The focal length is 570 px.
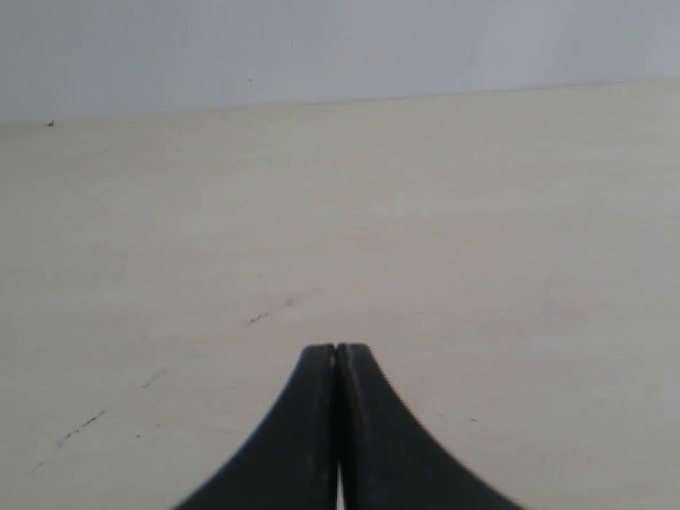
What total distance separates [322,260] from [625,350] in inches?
8.12

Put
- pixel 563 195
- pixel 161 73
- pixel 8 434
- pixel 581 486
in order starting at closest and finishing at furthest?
pixel 581 486 → pixel 8 434 → pixel 563 195 → pixel 161 73

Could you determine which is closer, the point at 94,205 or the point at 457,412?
the point at 457,412

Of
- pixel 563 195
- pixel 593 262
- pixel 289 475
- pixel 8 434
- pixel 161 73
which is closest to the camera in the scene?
pixel 289 475

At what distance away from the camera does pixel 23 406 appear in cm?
32.7

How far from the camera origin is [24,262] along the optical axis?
1.422 feet

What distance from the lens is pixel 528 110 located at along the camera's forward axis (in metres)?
0.630

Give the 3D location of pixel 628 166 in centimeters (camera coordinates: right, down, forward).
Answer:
(26.3, -8.1, 52.6)

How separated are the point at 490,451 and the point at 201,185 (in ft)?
1.122

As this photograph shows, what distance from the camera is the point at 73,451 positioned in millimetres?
302

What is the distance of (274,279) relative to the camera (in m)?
0.410

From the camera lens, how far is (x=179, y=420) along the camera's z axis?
0.316 m

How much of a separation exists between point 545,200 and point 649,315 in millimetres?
143

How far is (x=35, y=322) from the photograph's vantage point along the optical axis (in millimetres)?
380

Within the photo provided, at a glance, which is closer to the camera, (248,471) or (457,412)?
(248,471)

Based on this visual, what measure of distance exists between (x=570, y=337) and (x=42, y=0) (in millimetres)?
559

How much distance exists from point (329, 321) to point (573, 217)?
22.7 centimetres

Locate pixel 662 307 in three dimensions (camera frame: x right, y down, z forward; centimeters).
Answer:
(21.0, 3.4, 37.9)

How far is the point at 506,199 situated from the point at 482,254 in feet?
0.277

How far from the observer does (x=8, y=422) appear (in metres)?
0.318

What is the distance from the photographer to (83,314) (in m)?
0.385

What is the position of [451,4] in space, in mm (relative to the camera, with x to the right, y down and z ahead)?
(118, -266, 598)

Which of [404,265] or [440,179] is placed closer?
[404,265]
